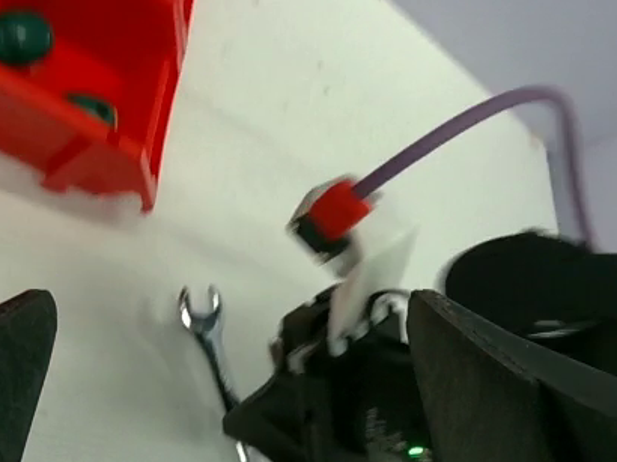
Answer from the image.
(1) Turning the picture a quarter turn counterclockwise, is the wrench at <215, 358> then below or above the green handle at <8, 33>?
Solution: above
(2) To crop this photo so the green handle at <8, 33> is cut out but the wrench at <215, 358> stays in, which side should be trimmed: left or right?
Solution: left
